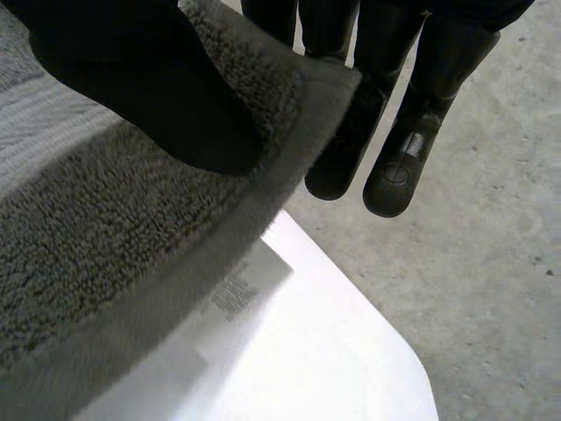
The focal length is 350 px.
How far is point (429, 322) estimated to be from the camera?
1.659 feet

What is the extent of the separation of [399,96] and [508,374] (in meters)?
0.42

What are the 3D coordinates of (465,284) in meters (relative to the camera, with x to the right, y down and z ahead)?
(0.265, 0.108, 0.483)

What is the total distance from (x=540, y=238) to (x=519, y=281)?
64 millimetres

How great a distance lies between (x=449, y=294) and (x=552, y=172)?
0.675 feet

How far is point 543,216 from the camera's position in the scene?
1.452 feet

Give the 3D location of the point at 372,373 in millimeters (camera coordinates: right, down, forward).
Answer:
(106, 184, 382)

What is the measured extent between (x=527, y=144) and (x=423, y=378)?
33.5cm

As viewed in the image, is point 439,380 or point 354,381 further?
point 439,380

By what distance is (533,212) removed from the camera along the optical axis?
44.5 centimetres

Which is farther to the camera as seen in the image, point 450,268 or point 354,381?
point 450,268

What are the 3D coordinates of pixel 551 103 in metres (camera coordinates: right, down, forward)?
(0.336, -0.128, 0.418)

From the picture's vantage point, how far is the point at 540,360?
475mm

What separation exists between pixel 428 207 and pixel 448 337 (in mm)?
196

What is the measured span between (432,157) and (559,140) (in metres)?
0.15

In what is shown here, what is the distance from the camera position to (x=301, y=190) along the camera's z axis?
521 millimetres

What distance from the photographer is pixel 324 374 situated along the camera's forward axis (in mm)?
319

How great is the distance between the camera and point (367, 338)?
0.43 meters

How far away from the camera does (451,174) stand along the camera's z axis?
0.46 meters

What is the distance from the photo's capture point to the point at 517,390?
0.49 m

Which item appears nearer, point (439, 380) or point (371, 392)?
point (371, 392)
